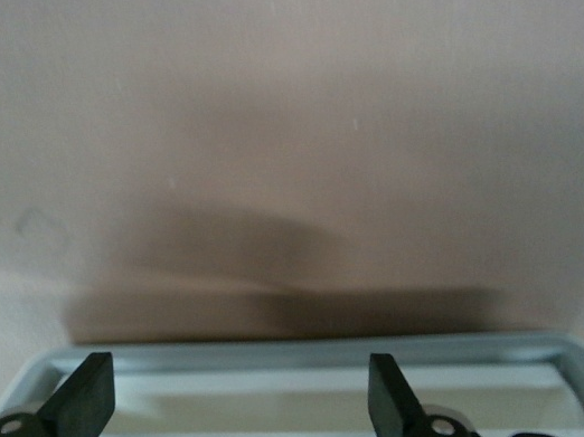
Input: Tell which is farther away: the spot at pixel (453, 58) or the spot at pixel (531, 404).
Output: The spot at pixel (531, 404)
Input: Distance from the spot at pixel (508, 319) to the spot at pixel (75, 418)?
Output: About 19.6 centimetres
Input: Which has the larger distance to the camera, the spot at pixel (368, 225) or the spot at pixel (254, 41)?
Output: The spot at pixel (368, 225)
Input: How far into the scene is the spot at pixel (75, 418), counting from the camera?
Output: About 12.1 centimetres
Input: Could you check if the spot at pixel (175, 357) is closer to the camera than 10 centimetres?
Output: No
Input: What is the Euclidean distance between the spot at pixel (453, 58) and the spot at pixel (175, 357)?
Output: About 18.8 centimetres
